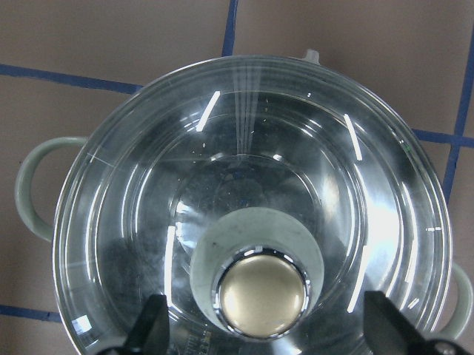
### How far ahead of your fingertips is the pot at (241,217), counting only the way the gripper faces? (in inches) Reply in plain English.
The pot at (241,217) lies ahead of the gripper tips, along the gripper axis, by 0.5 in.

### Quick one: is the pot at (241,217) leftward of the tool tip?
yep

